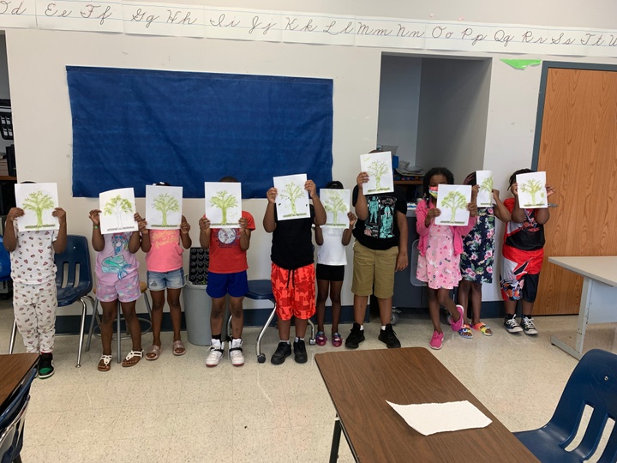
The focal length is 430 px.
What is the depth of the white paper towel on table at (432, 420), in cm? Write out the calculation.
Opposite edges: (386, 401), (491, 422)
Real span ≈ 31.0 cm
Span in pixels = √((491 − 386)² + (422 − 401)²) = 107 px
Depth = focal length × real span / span in pixels = 430 × 31.0 / 107 = 124.6 cm
